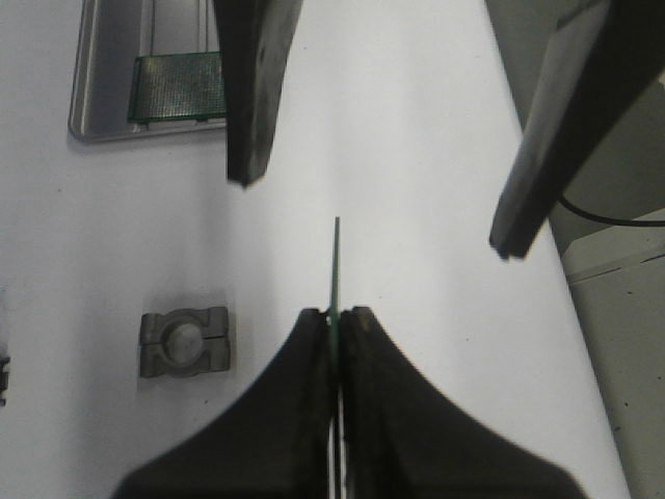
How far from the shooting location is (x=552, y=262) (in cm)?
33.0

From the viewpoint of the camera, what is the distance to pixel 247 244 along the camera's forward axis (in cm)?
34.5

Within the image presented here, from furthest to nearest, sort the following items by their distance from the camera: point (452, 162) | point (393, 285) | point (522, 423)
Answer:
point (452, 162)
point (393, 285)
point (522, 423)

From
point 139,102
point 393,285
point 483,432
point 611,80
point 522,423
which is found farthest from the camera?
point 139,102

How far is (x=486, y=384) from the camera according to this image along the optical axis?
0.304 meters

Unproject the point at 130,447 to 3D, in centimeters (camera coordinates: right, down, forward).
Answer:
(-11.9, 12.9, 30.1)

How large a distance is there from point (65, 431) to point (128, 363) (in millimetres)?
51

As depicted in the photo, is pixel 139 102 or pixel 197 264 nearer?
pixel 197 264

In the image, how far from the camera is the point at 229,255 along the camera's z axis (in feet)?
1.124

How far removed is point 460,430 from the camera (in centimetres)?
6.9

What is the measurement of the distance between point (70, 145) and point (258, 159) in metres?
0.300

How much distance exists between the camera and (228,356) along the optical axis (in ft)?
1.016

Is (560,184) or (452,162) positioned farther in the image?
(452,162)

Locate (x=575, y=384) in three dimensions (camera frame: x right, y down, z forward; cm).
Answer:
(14.2, 9.2, 30.1)

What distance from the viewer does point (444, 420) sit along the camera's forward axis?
7.2cm

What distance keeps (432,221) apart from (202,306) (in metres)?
0.162

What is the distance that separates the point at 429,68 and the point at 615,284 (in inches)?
19.46

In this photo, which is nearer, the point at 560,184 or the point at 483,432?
the point at 483,432

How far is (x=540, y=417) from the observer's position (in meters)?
0.295

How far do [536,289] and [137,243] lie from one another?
264 mm

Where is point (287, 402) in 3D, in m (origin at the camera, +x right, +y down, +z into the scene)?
(-0.007, 0.027, 0.078)

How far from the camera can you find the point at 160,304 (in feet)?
1.090

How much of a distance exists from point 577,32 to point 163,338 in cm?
27.5
